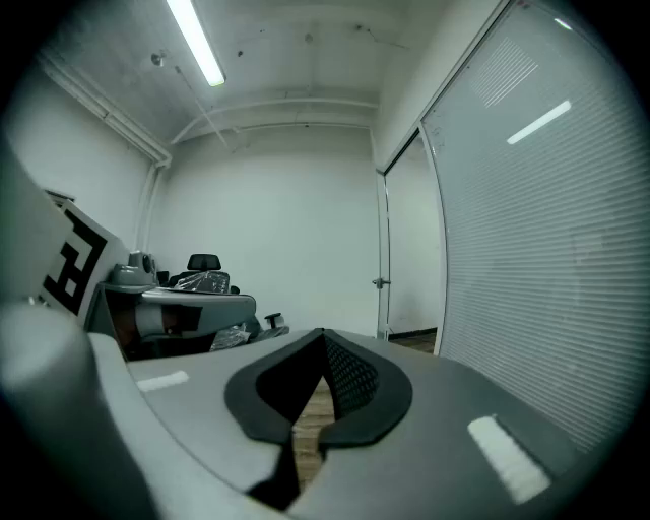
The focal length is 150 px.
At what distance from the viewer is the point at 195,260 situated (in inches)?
44.23

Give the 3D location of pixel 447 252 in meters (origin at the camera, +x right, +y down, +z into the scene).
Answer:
(0.745, -0.032, 0.795)

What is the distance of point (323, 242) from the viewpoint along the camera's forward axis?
1.81 metres

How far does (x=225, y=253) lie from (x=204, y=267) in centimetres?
53.1

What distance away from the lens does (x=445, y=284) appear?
2.615 ft

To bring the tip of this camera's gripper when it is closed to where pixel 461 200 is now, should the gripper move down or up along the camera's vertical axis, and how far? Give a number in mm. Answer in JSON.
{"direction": "up", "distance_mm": 375}

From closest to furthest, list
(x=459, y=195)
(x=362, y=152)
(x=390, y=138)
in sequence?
(x=459, y=195), (x=390, y=138), (x=362, y=152)

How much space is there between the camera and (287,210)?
1.79 metres

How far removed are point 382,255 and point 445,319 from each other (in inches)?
40.41

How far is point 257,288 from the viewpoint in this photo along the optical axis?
5.619 feet

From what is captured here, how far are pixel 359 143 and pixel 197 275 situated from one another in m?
2.59

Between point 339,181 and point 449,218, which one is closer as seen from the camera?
point 449,218

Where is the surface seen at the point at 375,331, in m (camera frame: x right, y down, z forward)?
(0.633, 0.954, 1.806)

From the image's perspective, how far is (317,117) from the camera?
65.09 inches

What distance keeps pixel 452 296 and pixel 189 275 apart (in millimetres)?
1971

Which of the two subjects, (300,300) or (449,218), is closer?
(449,218)

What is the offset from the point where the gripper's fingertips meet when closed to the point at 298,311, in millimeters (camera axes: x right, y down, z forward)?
(-325, 586, 1638)

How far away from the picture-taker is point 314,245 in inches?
70.91

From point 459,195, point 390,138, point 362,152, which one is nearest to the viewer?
point 459,195

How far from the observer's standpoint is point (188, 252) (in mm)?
1639

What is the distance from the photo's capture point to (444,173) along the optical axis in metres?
0.76

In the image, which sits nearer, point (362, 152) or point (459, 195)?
point (459, 195)

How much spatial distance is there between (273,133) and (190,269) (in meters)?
2.12

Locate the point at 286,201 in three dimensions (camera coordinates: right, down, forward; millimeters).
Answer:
(-484, -694, 1799)

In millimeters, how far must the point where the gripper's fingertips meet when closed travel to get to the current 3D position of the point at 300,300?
1734

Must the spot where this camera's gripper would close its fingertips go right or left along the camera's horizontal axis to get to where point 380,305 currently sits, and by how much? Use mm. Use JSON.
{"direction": "right", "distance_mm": 641}

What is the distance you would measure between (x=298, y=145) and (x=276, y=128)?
1.675 feet
